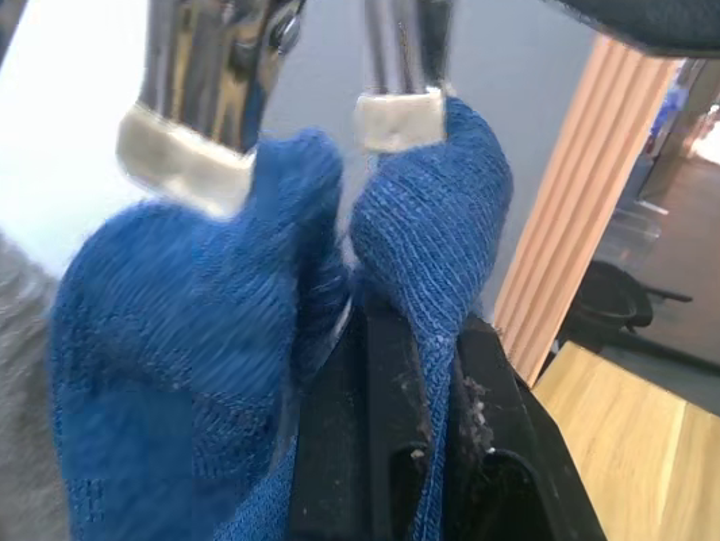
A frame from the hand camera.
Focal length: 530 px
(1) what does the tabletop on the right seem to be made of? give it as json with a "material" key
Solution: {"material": "wood"}
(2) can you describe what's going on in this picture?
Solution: a blue knitted item is bunched up close to the camera, with black gripper fingers below it and two shiny metal pieces with pale tips above. behind it there's a grey surface, a ridged wood-coloured strip and a light wooden tabletop. further back on the right is a room with a dark floor and what looks like a black chair.
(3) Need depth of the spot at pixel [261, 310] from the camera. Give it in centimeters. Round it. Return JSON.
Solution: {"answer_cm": 7}
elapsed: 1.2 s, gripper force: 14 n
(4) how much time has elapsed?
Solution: 1.2 seconds have elapsed.
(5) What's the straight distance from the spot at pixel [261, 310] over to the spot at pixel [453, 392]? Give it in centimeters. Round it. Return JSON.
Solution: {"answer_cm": 3}
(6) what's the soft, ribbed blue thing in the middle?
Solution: a piece of knitted fabric, maybe a sock
